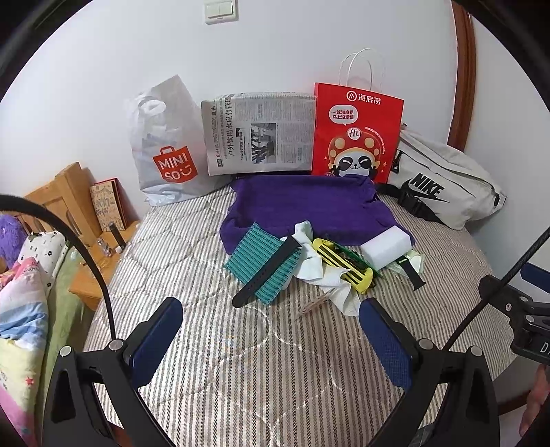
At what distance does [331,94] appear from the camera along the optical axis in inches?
15.34

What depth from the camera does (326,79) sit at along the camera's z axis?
417 millimetres

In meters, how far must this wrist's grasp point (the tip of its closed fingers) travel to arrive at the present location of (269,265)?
0.167

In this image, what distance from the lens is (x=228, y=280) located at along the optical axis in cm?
33.9

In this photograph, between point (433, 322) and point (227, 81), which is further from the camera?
point (227, 81)

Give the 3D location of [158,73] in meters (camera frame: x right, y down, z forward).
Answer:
(-0.312, -0.459, 0.386)

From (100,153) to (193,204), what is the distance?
50.1 centimetres

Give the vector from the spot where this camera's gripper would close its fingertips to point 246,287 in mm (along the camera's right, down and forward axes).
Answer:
(-36, 38, 175)

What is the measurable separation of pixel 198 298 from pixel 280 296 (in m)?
0.129

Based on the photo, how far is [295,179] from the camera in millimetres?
518

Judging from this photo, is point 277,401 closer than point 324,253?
Yes

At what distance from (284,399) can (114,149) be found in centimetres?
84.5

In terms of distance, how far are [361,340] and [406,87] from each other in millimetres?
690

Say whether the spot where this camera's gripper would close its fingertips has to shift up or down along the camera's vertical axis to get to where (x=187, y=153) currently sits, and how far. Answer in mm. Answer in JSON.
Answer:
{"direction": "up", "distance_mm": 219}

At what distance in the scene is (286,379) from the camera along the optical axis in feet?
0.727

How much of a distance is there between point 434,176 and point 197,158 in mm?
593

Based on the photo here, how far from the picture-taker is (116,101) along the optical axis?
42.3cm

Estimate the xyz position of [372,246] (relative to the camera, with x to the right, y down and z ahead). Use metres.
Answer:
(0.172, 0.013, 0.333)

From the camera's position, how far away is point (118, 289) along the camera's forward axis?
1.034 ft

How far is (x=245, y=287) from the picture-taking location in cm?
30.6

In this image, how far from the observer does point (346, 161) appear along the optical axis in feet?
1.632

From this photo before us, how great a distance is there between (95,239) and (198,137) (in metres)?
0.692

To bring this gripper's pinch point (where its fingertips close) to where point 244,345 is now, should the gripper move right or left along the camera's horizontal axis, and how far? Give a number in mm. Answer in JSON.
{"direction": "left", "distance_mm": 36}

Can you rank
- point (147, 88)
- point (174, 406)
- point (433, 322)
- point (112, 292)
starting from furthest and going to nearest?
point (147, 88) > point (112, 292) > point (433, 322) > point (174, 406)

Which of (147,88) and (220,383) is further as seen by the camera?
(147,88)

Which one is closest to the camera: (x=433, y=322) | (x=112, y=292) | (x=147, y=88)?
(x=433, y=322)

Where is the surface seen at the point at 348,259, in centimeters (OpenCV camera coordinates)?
(11.4, 3.0, 30.0)
